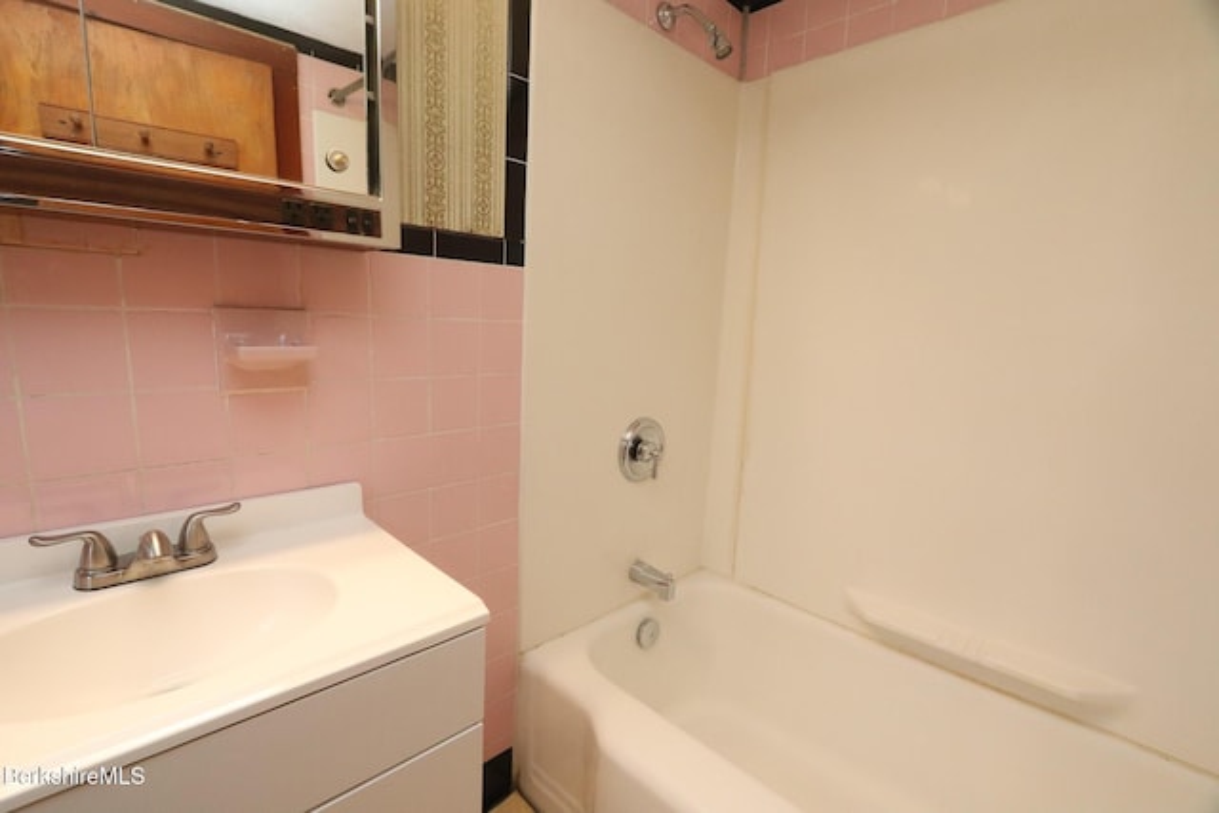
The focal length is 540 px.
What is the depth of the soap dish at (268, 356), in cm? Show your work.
Edge pixels: (230, 357), (316, 357)
Actual span ≈ 13.6 cm
Span in pixels = 316 - 230 = 86 px
Depth = focal length × actual span / span in pixels = 540 × 13.6 / 86 = 85.4 cm
